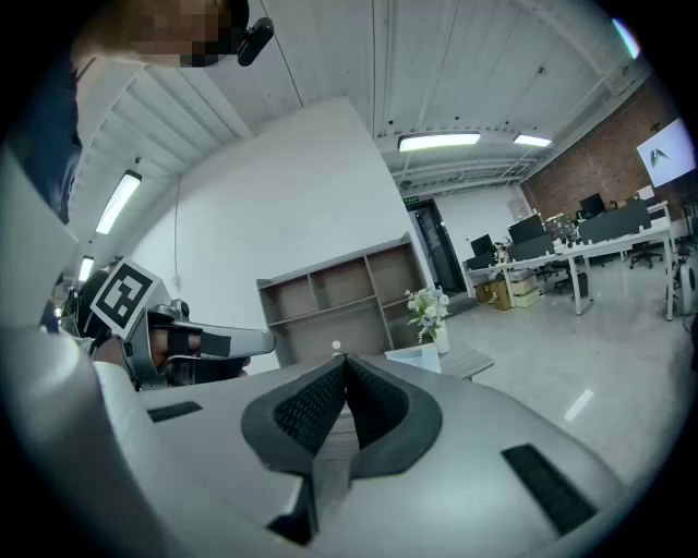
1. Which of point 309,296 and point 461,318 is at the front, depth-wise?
point 309,296
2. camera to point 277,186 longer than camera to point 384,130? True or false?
false
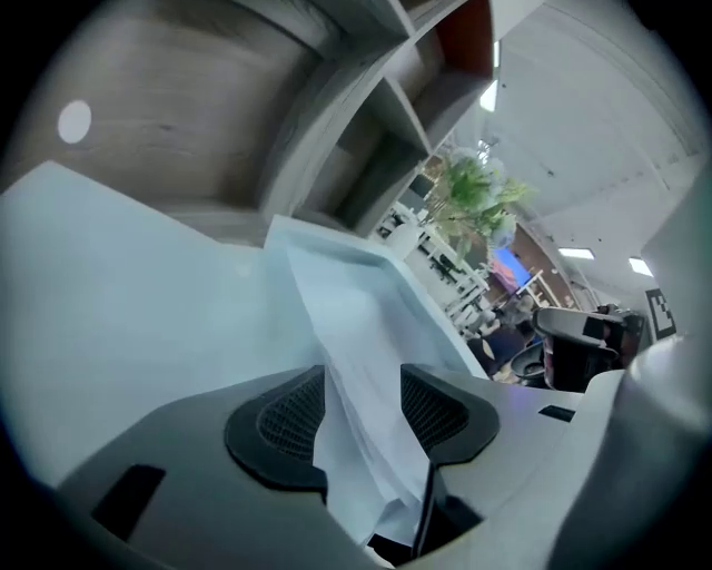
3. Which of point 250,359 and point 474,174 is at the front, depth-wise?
point 250,359
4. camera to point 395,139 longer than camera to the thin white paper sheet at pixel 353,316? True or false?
true
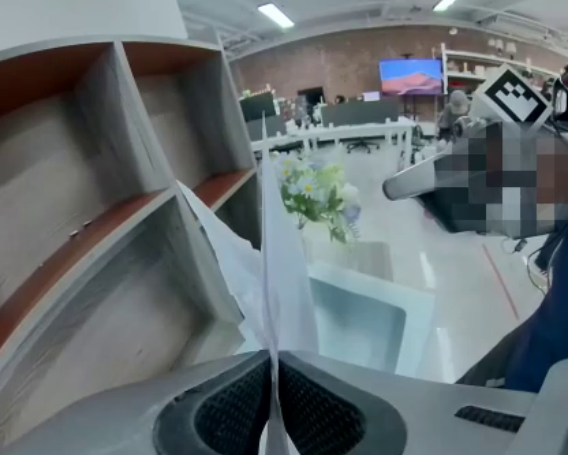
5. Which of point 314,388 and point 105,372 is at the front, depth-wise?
point 314,388
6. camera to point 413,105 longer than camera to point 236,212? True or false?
true
